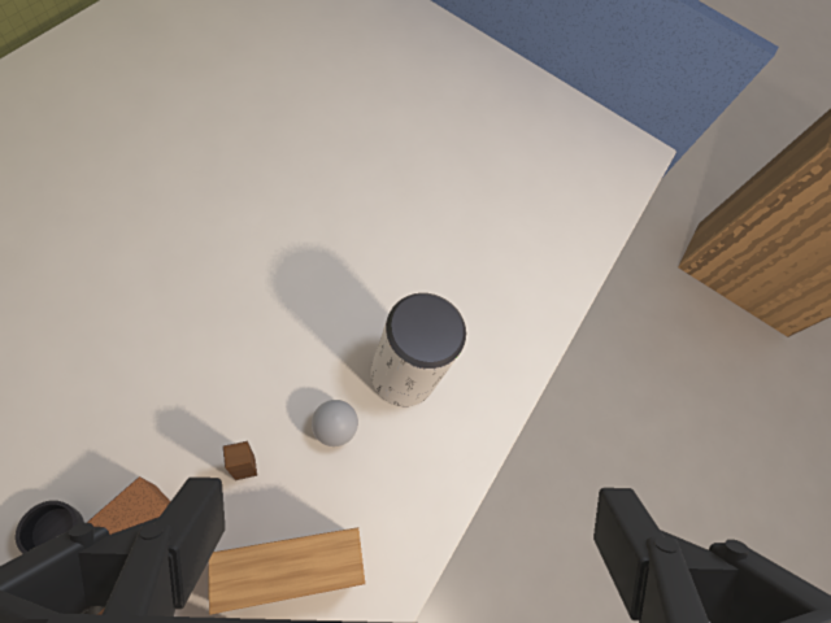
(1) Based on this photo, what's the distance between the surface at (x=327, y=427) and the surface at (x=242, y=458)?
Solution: About 3 in.
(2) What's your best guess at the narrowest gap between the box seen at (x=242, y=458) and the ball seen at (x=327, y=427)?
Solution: About 2 in.
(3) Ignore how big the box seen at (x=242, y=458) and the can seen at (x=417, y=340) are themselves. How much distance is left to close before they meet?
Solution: About 5 in.
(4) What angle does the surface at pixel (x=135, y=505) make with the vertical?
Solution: About 90 deg.
